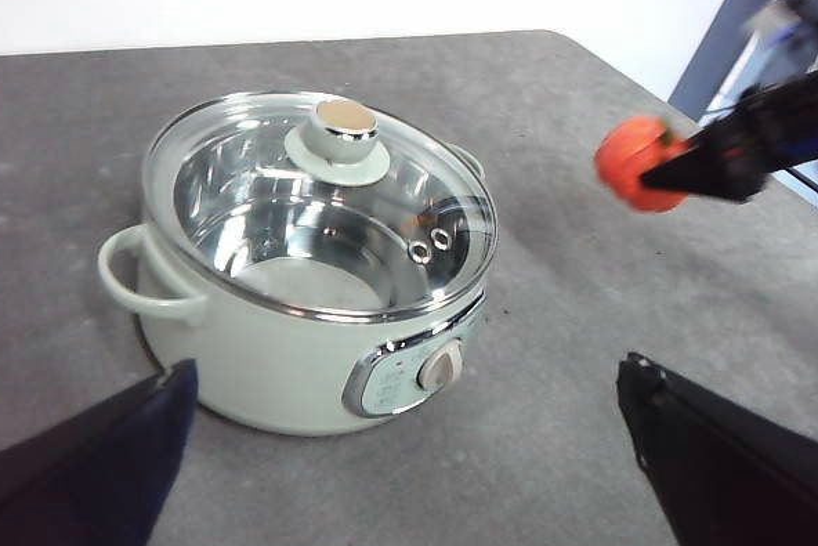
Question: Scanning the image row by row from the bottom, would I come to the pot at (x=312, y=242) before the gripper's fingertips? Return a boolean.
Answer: False.

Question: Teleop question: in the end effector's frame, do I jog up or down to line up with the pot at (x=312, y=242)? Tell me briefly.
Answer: Shift down.

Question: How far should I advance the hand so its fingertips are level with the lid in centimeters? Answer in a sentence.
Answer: The axial distance from the jaws to the lid is 39.2 cm.

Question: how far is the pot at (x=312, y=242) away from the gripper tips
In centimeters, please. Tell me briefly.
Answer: The pot sits 42.8 cm from the gripper's fingertips.

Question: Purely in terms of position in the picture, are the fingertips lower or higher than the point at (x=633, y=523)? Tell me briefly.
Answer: In the picture, the fingertips appear higher than the point at (x=633, y=523).

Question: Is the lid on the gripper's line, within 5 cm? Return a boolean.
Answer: false

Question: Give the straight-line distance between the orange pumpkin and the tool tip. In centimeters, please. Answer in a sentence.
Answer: Measured from the fingertips, the orange pumpkin is 43.3 cm away.

